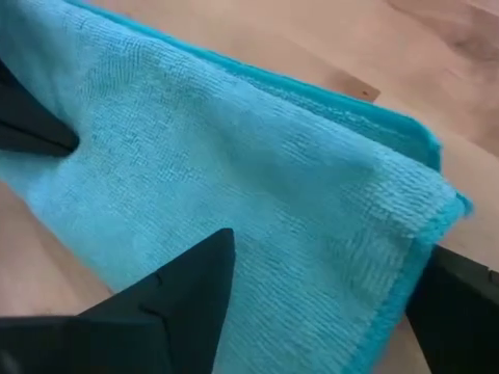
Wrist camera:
### As the gripper's camera sees it, which way, up or down, to aim at the blue cloth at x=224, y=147?
Up

### For the blue cloth, what's the left/right correction for the gripper?
Left by 3.5 cm

### fingertips to the blue cloth, forward component along the gripper's axis only?
2.8 cm

